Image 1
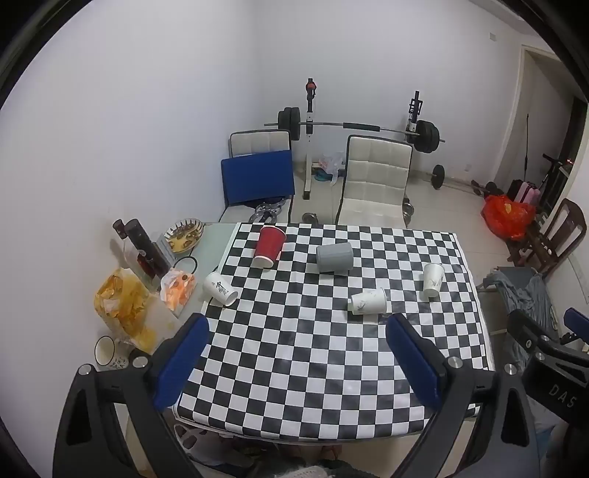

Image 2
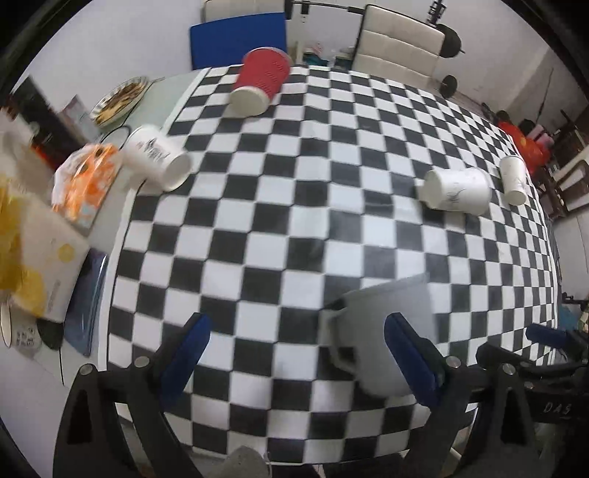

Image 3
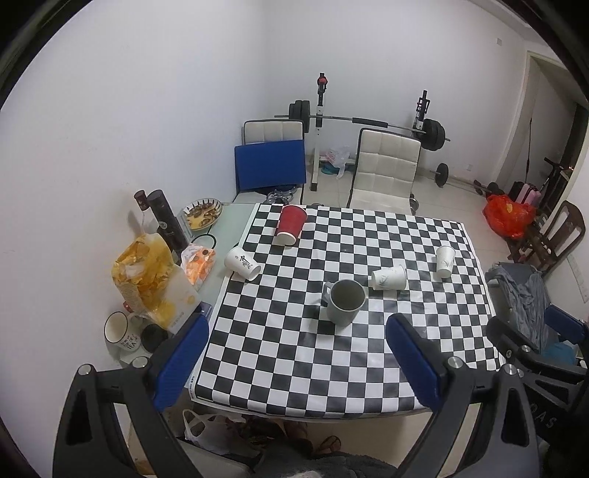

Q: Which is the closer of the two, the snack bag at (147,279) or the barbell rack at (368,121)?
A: the snack bag
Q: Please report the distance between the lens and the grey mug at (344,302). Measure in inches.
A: ~21.7 inches
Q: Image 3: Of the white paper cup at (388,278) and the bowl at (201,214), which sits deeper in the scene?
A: the bowl
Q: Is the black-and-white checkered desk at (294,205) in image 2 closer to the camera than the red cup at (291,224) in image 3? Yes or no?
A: yes
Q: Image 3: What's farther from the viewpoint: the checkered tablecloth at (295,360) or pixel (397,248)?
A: pixel (397,248)
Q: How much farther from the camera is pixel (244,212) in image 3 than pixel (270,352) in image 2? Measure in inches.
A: 25.0 inches
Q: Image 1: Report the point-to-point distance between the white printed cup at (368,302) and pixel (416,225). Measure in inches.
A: ~64.3 inches
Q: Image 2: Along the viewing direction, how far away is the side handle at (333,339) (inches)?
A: ~8.9 inches
